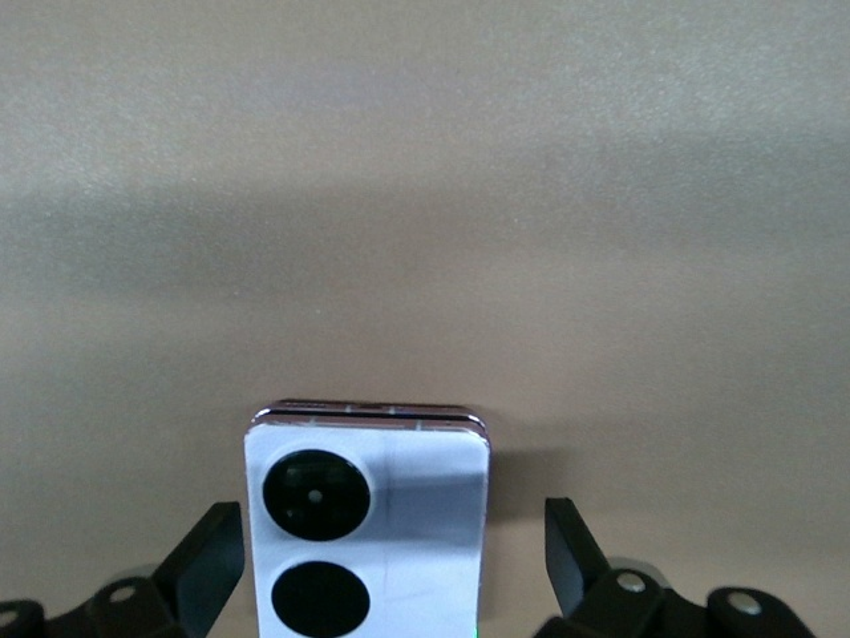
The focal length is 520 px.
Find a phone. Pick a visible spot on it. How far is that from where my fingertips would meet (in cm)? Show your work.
Where the fingertips would meet: pixel (394, 508), depth ≈ 16.4 cm
Phone: pixel (367, 492), depth ≈ 15.2 cm
Ahead = object depth - fingertip depth = 15.2 - 16.4 = -1.2 cm
Right of the fingertips ≈ -0.7 cm
Down from the fingertips ≈ -0.9 cm
Straight-line distance = √(ahead² + right² + down²) = √((-1.2)² + (-0.7)² + (-0.9)²) = 1.7 cm
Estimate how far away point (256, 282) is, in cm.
15.7
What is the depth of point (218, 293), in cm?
15.8
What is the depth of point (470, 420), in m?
0.162
